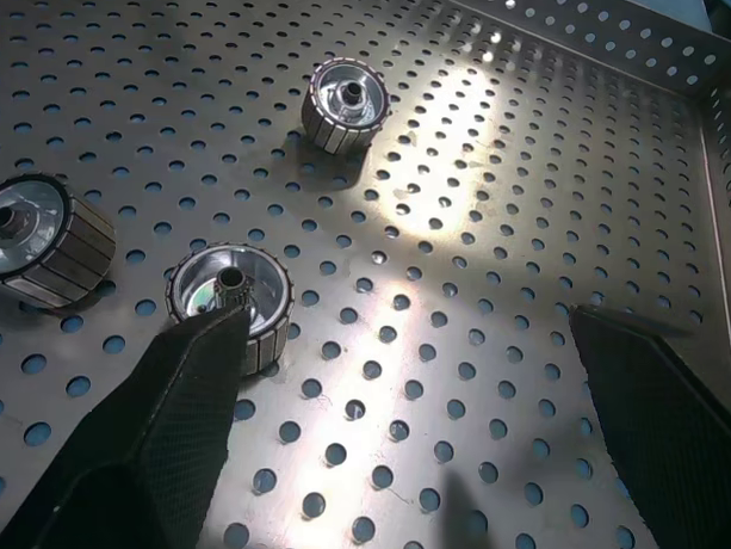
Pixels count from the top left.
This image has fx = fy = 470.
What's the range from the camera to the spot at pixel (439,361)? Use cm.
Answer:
16.4 centimetres
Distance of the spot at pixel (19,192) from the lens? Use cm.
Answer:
13.2 centimetres
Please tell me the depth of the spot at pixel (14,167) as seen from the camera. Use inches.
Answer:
6.7 inches
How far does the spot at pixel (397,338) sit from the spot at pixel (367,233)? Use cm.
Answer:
4.8 centimetres
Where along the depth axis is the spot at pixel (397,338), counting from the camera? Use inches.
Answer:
6.5 inches
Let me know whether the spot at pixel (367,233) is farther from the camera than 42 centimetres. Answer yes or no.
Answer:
no
